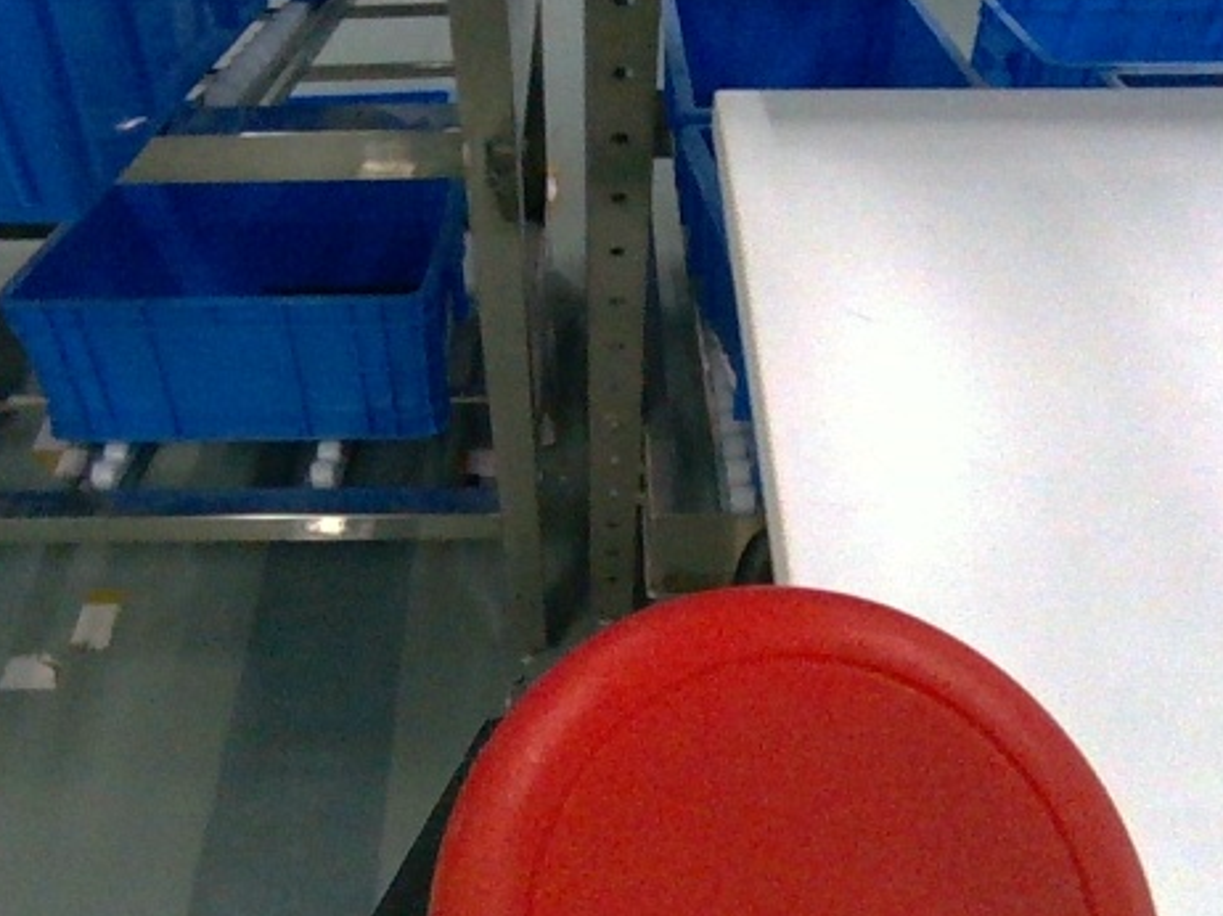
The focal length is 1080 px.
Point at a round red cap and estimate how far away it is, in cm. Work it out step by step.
Location: (795, 880)
Edges: (438, 860), (1136, 860)
Size in the image = 1136 - 438 = 698 px
Physical size ≈ 4.2 cm
Distance = focal length × physical size / size in the image = 1080 × 4.2 / 698 = 6.5 cm
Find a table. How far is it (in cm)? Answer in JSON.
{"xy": [1086, 469], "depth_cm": 43.5}
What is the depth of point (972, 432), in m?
0.45
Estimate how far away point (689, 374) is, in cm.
107.1
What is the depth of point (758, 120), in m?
0.61
